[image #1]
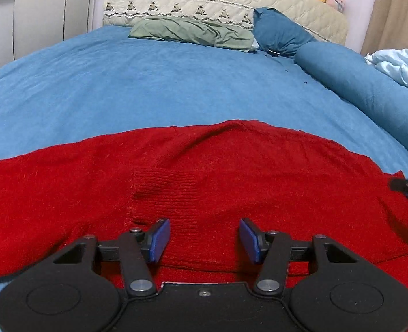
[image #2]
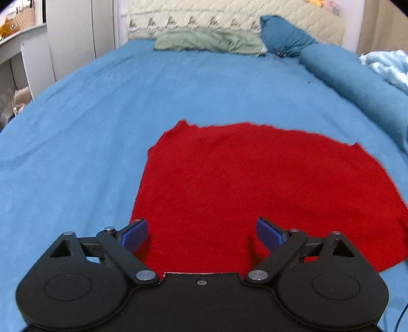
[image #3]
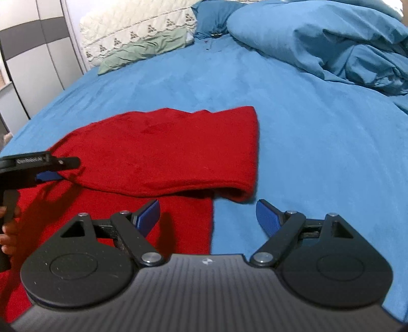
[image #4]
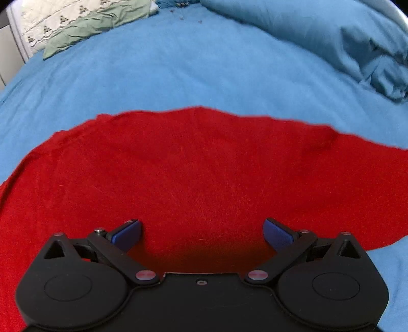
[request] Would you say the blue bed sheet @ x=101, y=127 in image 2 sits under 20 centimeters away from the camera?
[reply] nope
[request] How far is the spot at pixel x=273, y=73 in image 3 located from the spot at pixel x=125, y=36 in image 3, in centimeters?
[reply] 135.7 centimeters
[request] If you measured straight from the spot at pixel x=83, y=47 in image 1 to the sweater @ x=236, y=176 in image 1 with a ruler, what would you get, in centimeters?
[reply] 68.3 centimeters
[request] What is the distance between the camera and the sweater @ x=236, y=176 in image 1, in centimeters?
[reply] 19.4 centimeters
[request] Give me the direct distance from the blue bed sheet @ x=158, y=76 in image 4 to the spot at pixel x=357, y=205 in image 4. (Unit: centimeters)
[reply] 29.0 centimeters
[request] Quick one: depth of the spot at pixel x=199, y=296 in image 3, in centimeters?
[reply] 4.2 centimeters
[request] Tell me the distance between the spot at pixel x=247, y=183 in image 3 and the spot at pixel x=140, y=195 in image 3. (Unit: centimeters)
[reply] 9.8 centimeters
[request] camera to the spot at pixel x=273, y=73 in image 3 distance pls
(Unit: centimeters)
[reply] 33.7 centimeters
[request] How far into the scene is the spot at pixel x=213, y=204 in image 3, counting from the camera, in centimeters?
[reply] 15.3 centimeters
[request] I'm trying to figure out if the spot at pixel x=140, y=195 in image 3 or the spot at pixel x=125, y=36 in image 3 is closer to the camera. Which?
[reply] the spot at pixel x=140, y=195 in image 3
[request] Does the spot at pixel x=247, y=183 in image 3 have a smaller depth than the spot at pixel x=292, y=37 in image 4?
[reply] yep
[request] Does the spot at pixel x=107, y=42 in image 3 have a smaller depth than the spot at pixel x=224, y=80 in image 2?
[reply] nope
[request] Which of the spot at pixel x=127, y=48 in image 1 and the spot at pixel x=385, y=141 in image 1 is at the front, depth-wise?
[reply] the spot at pixel x=385, y=141 in image 1
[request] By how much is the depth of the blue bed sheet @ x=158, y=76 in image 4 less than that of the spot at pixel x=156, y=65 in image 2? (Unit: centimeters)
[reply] 33.5 centimeters
